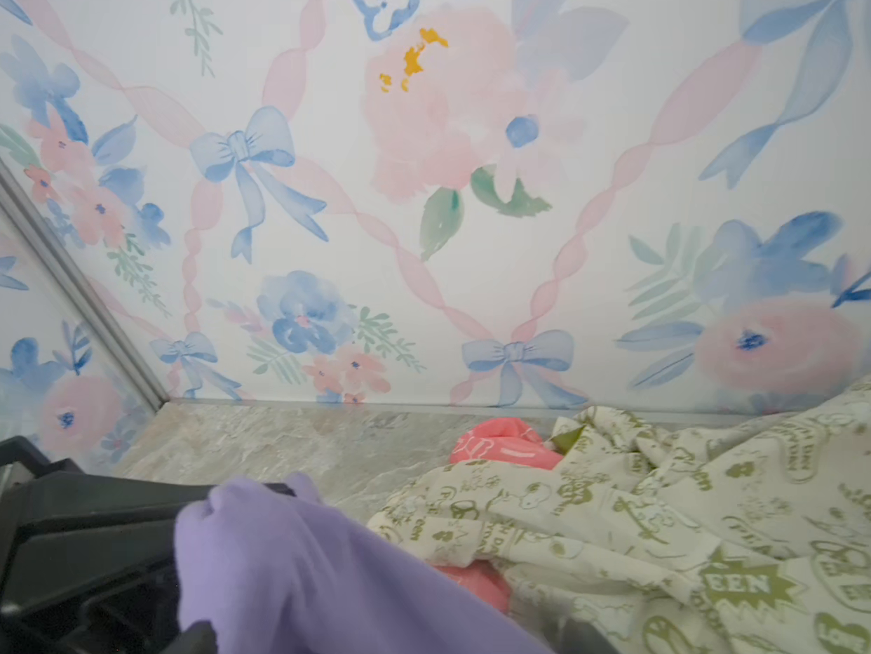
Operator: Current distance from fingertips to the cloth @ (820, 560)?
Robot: 34.1 cm.
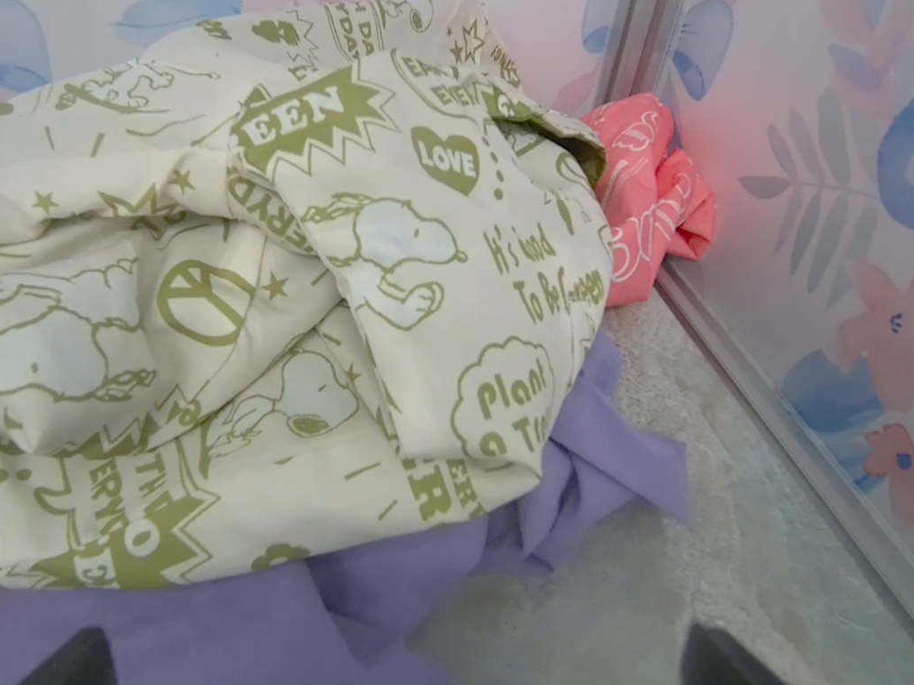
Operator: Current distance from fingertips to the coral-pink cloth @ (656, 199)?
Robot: 33.1 cm.
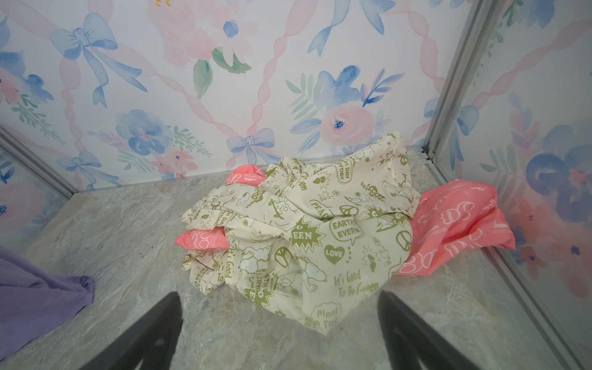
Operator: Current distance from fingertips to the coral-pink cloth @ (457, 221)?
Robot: 40.0 cm.
